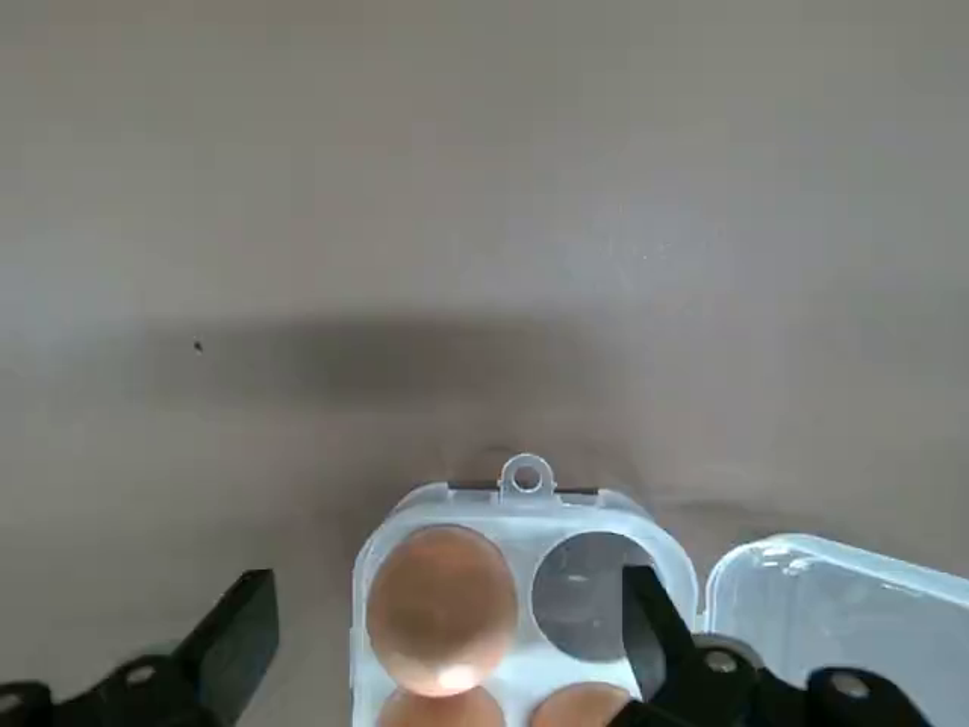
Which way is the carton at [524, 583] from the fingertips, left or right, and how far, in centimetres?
2.0 centimetres right, approximately.

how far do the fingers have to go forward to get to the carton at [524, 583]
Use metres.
0.022 metres ahead.

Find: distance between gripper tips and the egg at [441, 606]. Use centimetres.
1.1 centimetres away.

